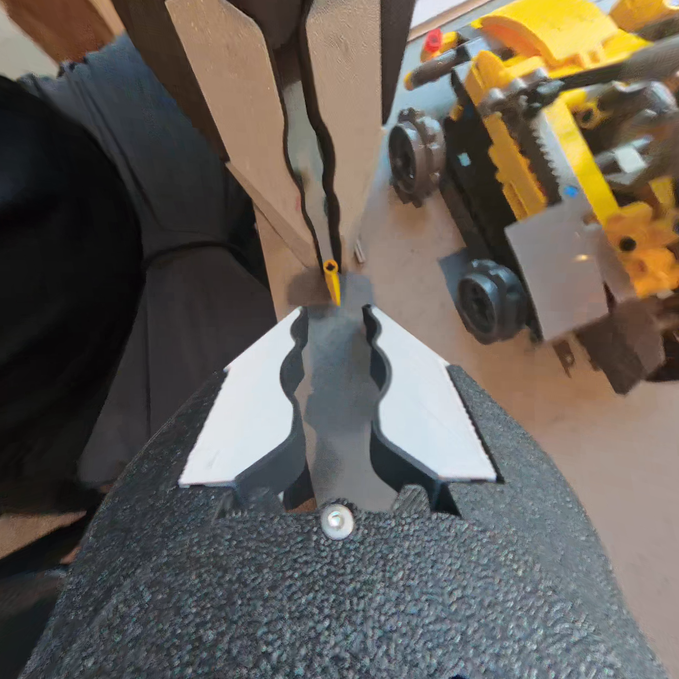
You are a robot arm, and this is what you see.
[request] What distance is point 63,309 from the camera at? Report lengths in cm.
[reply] Approx. 20.1 centimetres.
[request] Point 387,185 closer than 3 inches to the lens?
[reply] No.
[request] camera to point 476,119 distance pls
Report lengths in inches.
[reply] Approx. 4.9 inches.
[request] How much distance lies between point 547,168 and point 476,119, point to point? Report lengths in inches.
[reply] Approx. 1.7 inches.
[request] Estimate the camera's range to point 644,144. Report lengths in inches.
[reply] Approx. 4.3 inches.
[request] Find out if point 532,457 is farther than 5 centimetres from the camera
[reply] Yes.
